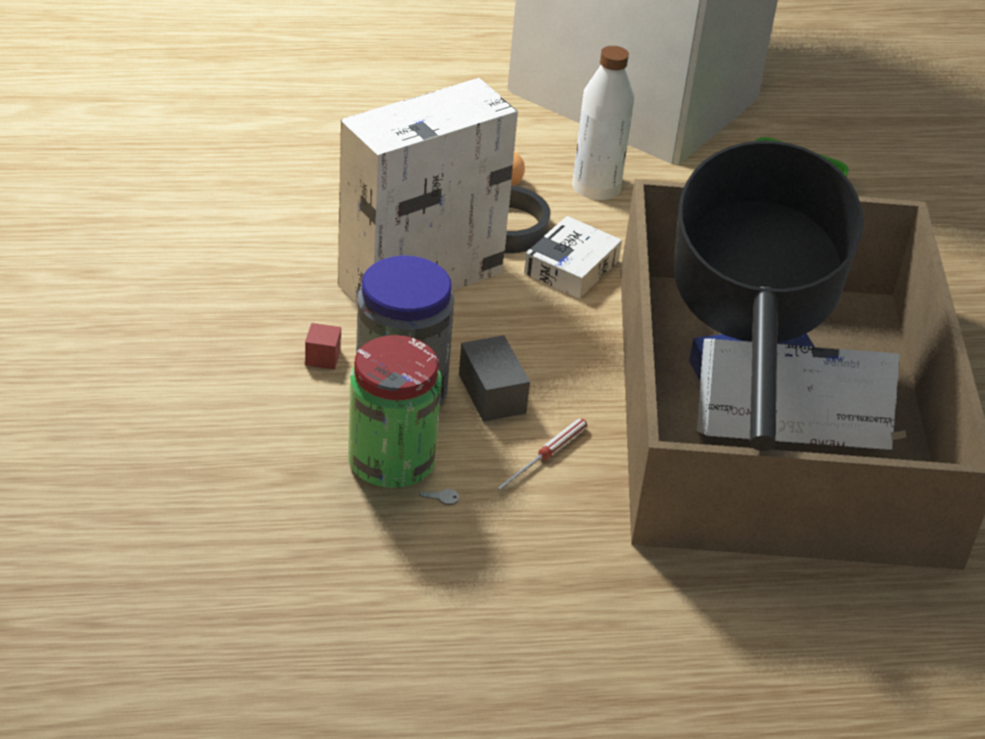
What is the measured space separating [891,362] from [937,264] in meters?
0.151

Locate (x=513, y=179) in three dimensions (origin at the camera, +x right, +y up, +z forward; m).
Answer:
(0.023, 0.212, 1.917)

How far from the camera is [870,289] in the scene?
183.2cm

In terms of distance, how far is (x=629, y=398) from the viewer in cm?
164.5

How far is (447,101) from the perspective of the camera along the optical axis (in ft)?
5.550

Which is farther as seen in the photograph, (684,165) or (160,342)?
(684,165)

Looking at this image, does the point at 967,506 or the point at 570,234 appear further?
the point at 570,234

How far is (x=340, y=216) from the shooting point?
172.5cm

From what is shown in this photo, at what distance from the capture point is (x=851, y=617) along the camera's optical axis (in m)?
1.489

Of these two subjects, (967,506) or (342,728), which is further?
(967,506)

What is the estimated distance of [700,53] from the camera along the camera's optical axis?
1.910 metres

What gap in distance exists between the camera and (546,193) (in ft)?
6.355

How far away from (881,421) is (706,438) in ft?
0.541

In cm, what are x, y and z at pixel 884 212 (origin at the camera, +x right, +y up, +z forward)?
(40.2, 16.1, 176.7)

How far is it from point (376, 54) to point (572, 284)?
514mm

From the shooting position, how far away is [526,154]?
1994mm

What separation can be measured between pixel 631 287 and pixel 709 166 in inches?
5.89
